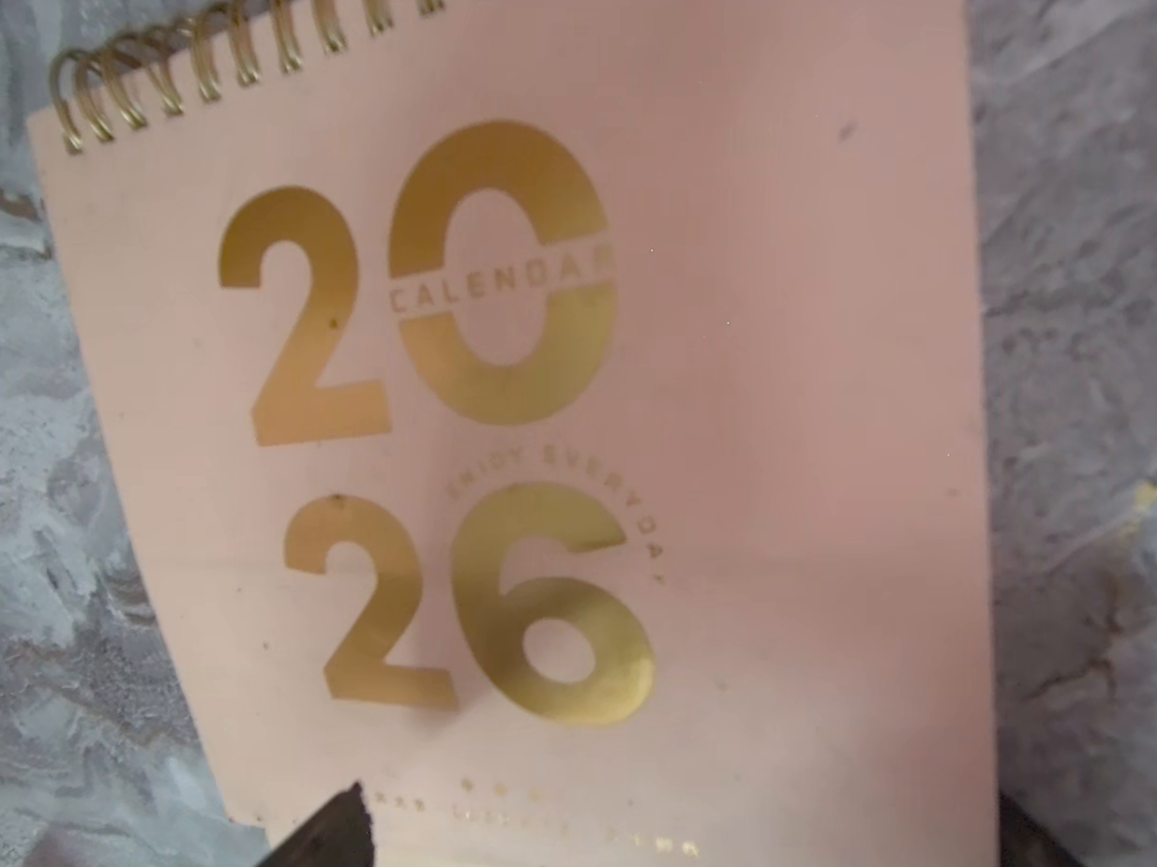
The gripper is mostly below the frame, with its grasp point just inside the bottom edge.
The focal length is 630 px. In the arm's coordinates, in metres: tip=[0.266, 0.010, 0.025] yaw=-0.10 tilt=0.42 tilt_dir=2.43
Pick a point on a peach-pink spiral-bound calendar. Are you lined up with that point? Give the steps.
Peach-pink spiral-bound calendar: at (634, 500)
Spot straight below the gripper: (692, 758)
Offset right in the image ~ -0.010 m
Offset up in the image ~ 0.043 m
Image right, in the arm's axes = (cos(yaw), sin(yaw)) = (cos(-0.10), sin(-0.10)) = (0.995, -0.100)
Image up, in the arm's axes = (-sin(yaw), cos(yaw)) = (0.100, 0.995)
Move = offset right * image right + offset up * image up = -0.010 * (0.995, -0.100) + 0.043 * (0.100, 0.995) = (-0.006, 0.044) m
New position = tip + move = (0.266, 0.010) + (-0.006, 0.044) = (0.260, 0.054) m
Length of the move = sqrt((-0.006)**2 + 0.044**2) = 0.044 m
Lined up (within 0.02 m)? 0.044 >= 0.02, so no
